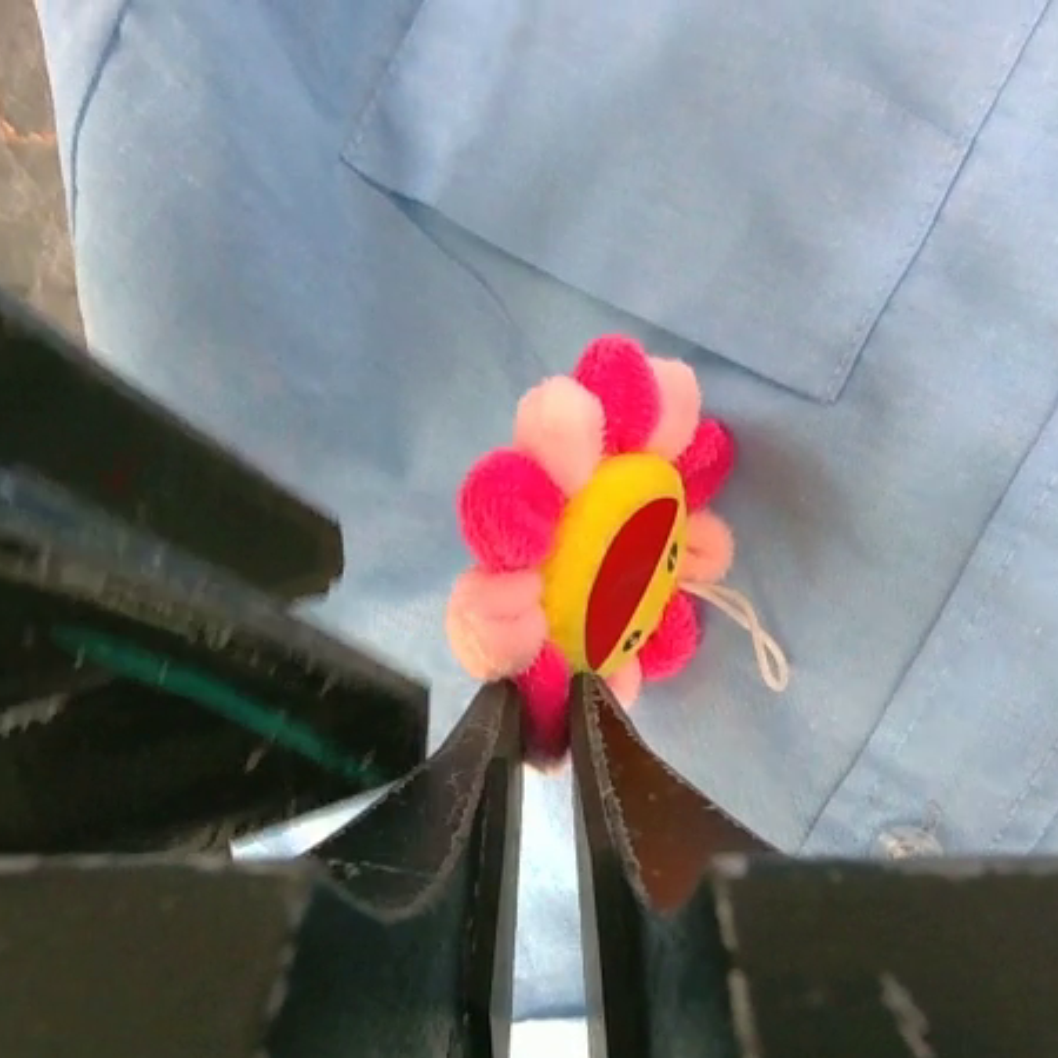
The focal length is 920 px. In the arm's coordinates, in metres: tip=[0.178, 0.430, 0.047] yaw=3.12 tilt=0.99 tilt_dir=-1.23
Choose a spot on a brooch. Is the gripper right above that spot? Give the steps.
Brooch: pixel (600, 553)
Spot straight below the gripper: (548, 694)
Gap right in the image ~ 0.014 m
Gap up in the image ~ 0.022 m
Image right, in the arm's axes = (cos(yaw), sin(yaw)) = (cos(3.12), sin(3.12)) = (-1.000, 0.022)
Image up, in the arm's axes = (-sin(yaw), cos(yaw)) = (-0.022, -1.000)
Move = gap right * image right + gap up * image up = 0.014 * (-1.000, 0.022) + 0.022 * (-0.022, -1.000) = (-0.014, -0.022) m
New position = tip + move = (0.178, 0.430) + (-0.014, -0.022) = (0.164, 0.408) m
Length of the move = sqrt((-0.014)**2 + (-0.022)**2) = 0.026 m
Lined up (within 0.02 m)? 0.026 >= 0.02, so no
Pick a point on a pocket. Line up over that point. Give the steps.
Pocket: pixel (612, 262)
Spot straight below the gripper: (548, 694)
Gap right in the image ~ 0.000 m
Gap up in the image ~ 0.079 m
Image right, in the arm's axes = (cos(yaw), sin(yaw)) = (cos(3.12), sin(3.12)) = (-1.000, 0.022)
Image up, in the arm's axes = (-sin(yaw), cos(yaw)) = (-0.022, -1.000)
Move = gap right * image right + gap up * image up = 0.000 * (-1.000, 0.022) + 0.079 * (-0.022, -1.000) = (-0.002, -0.079) m
New position = tip + move = (0.178, 0.430) + (-0.002, -0.079) = (0.176, 0.351) m
Length of the move = sqrt((-0.002)**2 + (-0.079)**2) = 0.079 m
Lined up already (within 0.02 m)? 0.079 >= 0.02, so no
